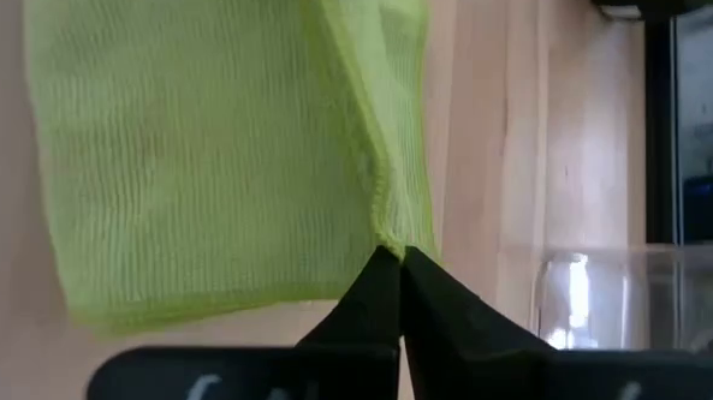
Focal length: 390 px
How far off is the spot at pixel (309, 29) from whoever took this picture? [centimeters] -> 15.1
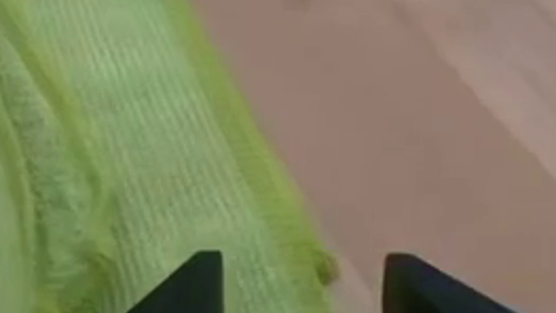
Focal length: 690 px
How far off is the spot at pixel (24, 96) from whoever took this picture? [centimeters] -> 14.8
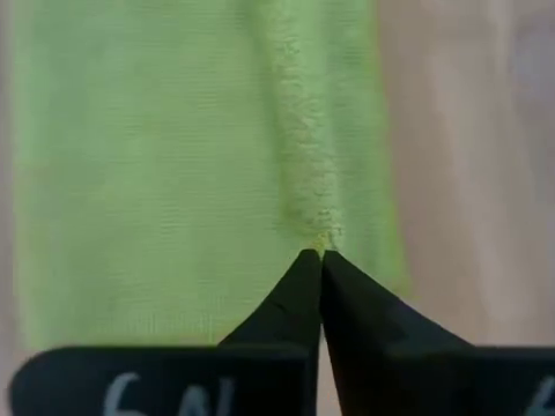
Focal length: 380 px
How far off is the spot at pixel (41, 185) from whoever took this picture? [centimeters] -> 14.5
